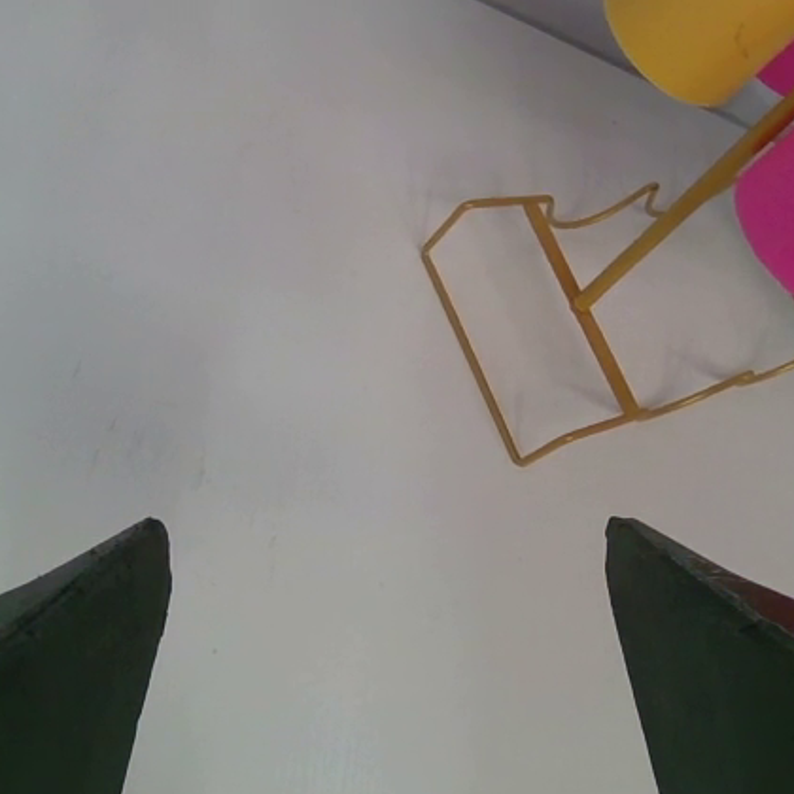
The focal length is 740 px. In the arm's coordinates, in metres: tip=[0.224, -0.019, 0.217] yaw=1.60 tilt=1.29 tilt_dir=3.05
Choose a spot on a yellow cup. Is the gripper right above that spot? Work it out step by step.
Yellow cup: pixel (696, 42)
Going straight down, the gripper lands at: (216, 653)
Error right in the picture ~ 0.146 m
Error up in the picture ~ 0.230 m
Picture right, in the arm's axes = (cos(yaw), sin(yaw)) = (cos(1.60), sin(1.60)) = (-0.029, 1.000)
Picture up, in the arm's axes = (-sin(yaw), cos(yaw)) = (-1.000, -0.029)
Move = error right * picture right + error up * picture up = 0.146 * (-0.029, 1.000) + 0.230 * (-1.000, -0.029) = (-0.234, 0.139) m
Target = tip + move = (0.224, -0.019) + (-0.234, 0.139) = (-0.010, 0.120) m
Distance to move = sqrt((-0.234)**2 + 0.139**2) = 0.272 m
Lined up (within 0.02 m)? 0.272 >= 0.02, so no
